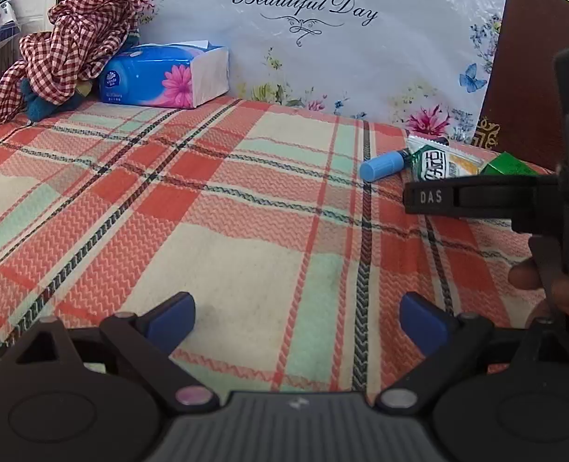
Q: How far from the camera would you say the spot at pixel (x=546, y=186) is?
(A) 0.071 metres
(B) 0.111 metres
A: (B) 0.111 metres
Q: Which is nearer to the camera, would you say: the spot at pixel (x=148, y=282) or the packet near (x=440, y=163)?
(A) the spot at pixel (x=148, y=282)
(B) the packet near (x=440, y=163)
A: (A) the spot at pixel (x=148, y=282)
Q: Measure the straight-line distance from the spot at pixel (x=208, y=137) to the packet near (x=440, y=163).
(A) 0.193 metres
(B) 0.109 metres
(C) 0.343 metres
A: (A) 0.193 metres
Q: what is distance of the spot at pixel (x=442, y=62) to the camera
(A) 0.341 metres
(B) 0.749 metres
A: (A) 0.341 metres
